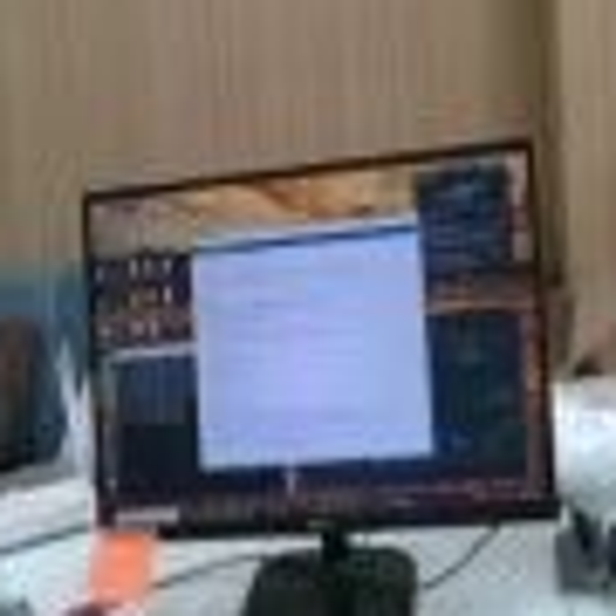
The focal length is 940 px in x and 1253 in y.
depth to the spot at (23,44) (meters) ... 2.681
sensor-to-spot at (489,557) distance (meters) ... 1.169
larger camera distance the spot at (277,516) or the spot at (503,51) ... spot at (503,51)
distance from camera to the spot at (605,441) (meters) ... 1.101
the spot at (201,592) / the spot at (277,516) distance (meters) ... 0.156
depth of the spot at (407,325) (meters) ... 1.057
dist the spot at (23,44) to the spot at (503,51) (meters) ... 1.384
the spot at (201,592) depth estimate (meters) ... 1.183
